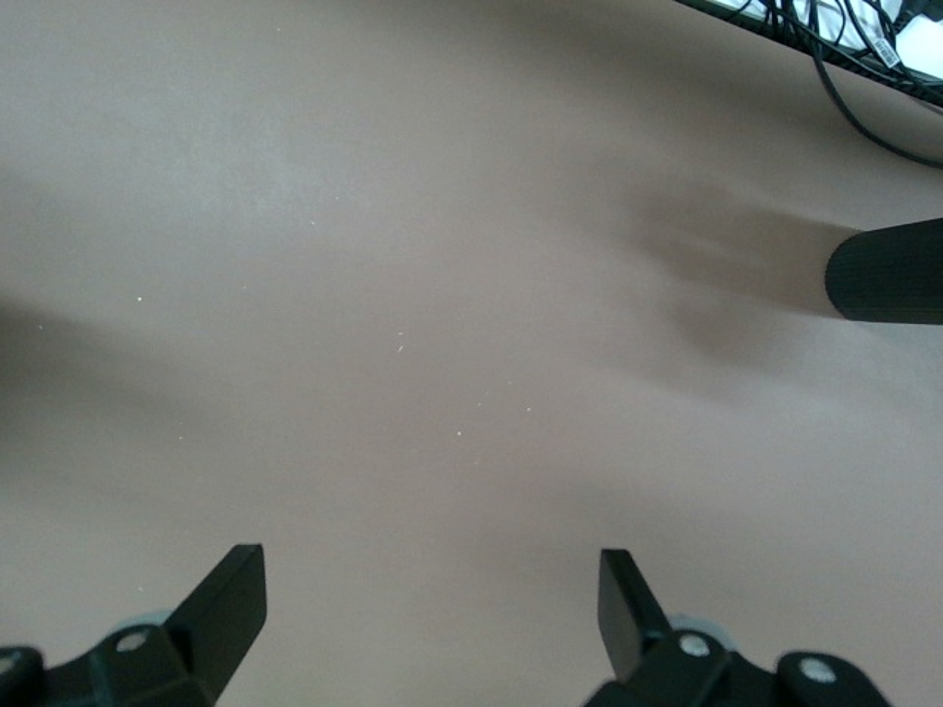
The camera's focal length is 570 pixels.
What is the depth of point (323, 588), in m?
0.609
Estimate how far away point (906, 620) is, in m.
0.643
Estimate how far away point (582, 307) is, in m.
0.593
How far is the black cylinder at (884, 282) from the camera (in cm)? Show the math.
Real size ≈ 8.8 cm
Endpoints: (884, 229), (884, 321)
Size in the image = 321 - 229 = 92 px
Depth = focal length × real size / size in the image = 570 × 8.8 / 92 = 54.5 cm
